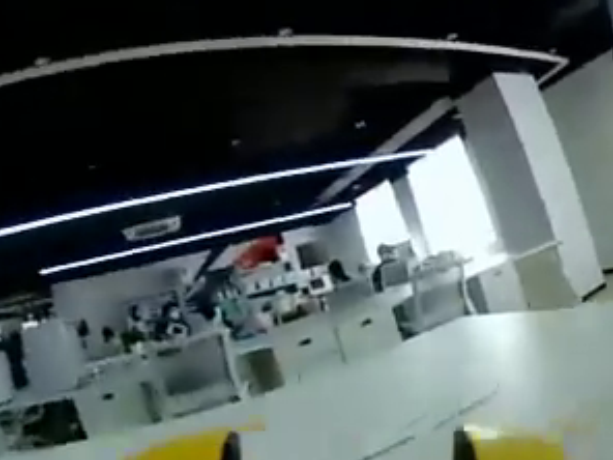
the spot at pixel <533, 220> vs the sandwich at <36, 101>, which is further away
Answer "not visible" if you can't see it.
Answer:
not visible
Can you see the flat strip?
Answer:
yes
